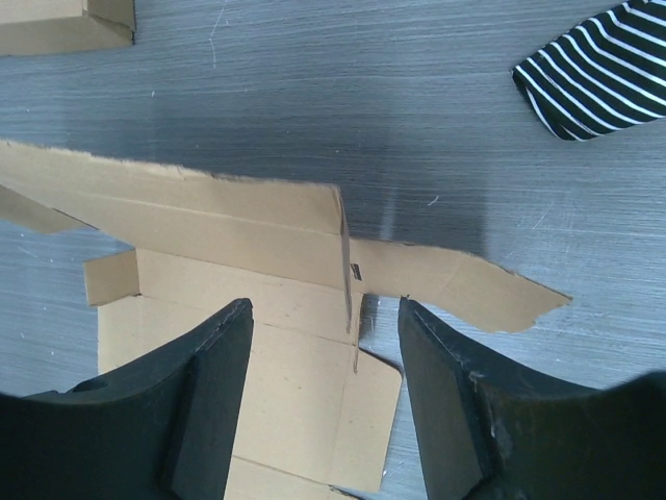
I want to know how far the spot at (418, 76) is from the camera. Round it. 14 in
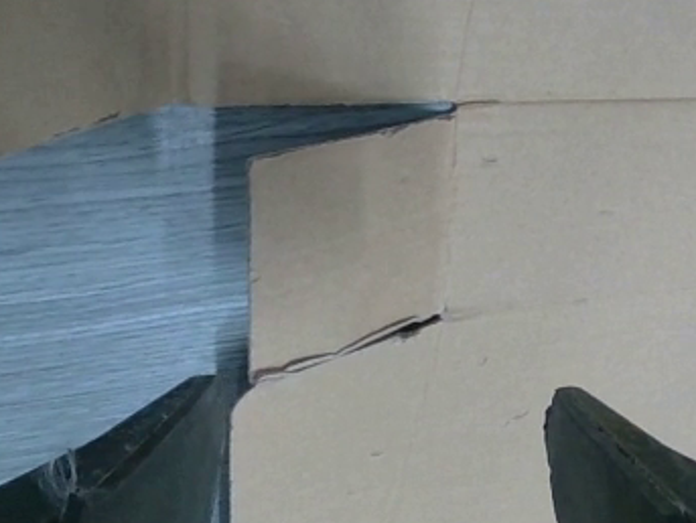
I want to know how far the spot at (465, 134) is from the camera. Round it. 8 in
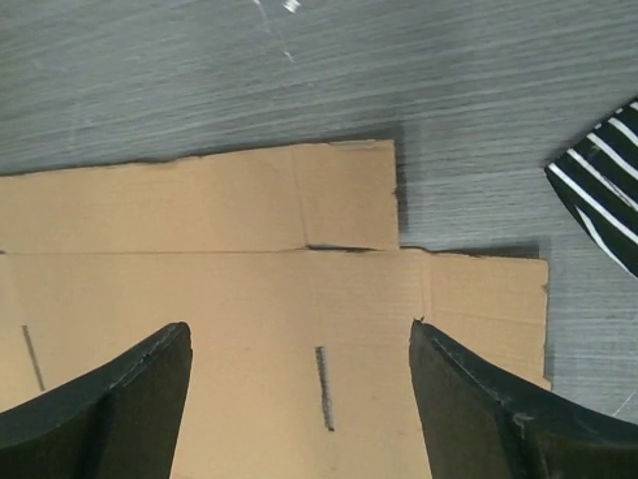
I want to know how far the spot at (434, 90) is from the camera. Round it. 10 in
